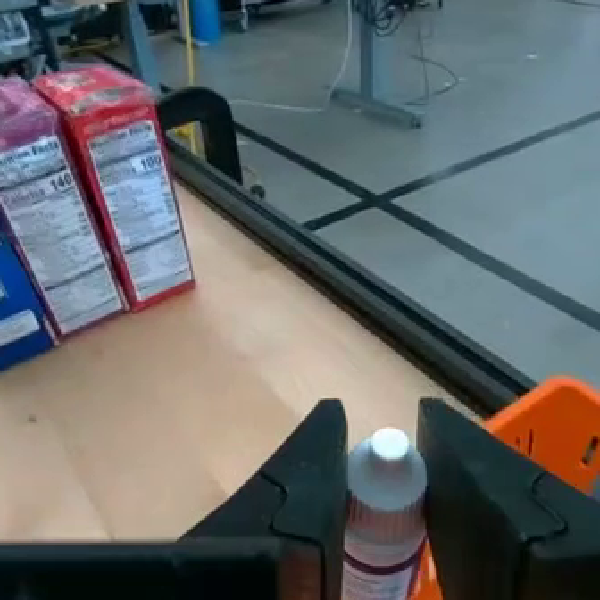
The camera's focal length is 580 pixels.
How long is the red carton near (100, 100) at its longest point?
[A] 0.07 m [B] 0.13 m
B
the red carton near (100, 100) vs the orange basket, which is further away
[A] the red carton [B] the orange basket
A
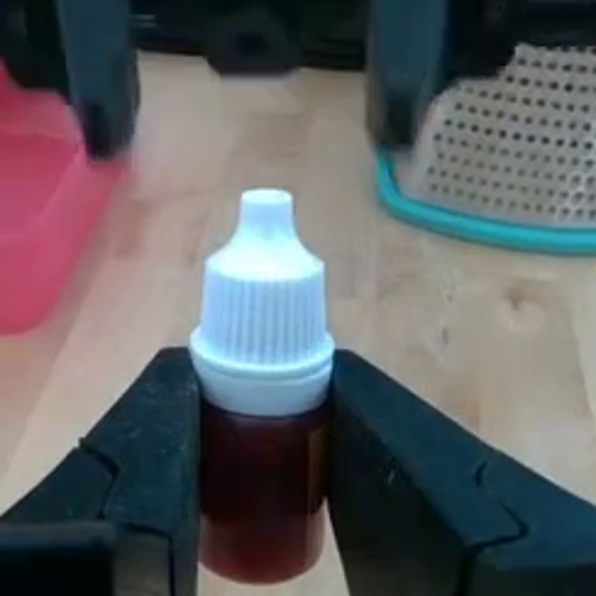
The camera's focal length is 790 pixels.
How long is the small bottle near (262, 345) at its longest point?
[A] 0.01 m [B] 0.09 m [C] 0.05 m [D] 0.03 m
C
